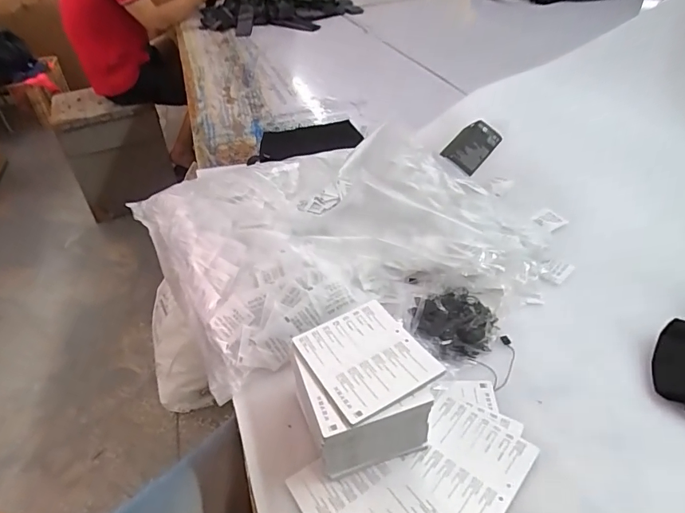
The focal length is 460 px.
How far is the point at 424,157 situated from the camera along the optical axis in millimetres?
742

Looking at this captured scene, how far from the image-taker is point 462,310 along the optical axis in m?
0.470

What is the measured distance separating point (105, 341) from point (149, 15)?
4.056ft

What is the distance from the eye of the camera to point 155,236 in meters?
0.616

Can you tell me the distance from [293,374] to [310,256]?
0.126 meters

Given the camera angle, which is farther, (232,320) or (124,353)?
(124,353)

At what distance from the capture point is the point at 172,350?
1.201 meters

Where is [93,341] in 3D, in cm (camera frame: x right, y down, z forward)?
(-84.2, 28.8, 150.6)

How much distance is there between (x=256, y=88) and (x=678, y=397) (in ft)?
3.413

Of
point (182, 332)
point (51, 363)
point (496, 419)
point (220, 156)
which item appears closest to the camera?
point (496, 419)

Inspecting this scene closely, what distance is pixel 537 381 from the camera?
452 mm

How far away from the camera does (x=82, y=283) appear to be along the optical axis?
1862 mm

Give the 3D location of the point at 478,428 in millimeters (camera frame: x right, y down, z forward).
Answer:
(119, 152, 410)

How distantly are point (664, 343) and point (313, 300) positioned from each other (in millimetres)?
346

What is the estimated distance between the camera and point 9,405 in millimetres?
1350

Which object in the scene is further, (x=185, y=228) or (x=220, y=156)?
(x=220, y=156)

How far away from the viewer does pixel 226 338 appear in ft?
1.533

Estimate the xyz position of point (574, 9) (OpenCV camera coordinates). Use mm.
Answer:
(1063, -1135, 2163)

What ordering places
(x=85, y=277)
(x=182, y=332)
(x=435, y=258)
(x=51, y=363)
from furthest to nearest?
(x=85, y=277), (x=51, y=363), (x=182, y=332), (x=435, y=258)

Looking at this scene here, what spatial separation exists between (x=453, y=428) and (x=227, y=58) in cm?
132.3

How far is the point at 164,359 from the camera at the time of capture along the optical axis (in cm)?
122.4

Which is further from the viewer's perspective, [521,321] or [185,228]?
[185,228]

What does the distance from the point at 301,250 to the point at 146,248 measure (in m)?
1.601
